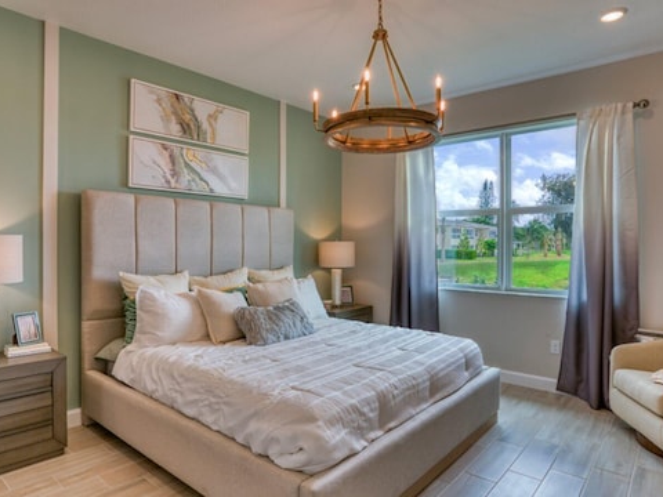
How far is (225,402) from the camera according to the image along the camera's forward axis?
6.40ft

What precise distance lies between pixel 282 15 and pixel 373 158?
2.31m

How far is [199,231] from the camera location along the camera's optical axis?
11.2 ft

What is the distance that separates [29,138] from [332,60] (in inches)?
88.6

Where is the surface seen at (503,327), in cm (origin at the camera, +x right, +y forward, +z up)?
(159, 408, -74)

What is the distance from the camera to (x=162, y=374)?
90.9 inches

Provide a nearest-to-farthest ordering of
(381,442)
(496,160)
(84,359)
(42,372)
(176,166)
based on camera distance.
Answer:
(381,442) < (42,372) < (84,359) < (176,166) < (496,160)

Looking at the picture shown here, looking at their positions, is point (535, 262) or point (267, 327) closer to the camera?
point (267, 327)

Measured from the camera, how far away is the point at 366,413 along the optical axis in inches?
74.3

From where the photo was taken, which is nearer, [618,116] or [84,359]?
[84,359]

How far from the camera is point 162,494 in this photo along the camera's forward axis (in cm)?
210

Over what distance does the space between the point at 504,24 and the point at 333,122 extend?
159 cm

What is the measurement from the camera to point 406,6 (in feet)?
8.60

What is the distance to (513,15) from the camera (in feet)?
9.12

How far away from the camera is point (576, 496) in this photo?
7.33ft

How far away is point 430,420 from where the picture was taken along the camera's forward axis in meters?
2.24

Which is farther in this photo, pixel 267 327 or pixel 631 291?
pixel 631 291

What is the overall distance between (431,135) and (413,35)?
103cm

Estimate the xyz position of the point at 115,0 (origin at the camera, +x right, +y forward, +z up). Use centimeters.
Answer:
(-130, 247, 149)

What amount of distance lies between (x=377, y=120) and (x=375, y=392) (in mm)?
1278

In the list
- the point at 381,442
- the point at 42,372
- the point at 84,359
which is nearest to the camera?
the point at 381,442

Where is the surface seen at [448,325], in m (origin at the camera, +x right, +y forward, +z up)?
(1.16, 4.37, -0.77)

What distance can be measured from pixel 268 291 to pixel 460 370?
1.45 meters
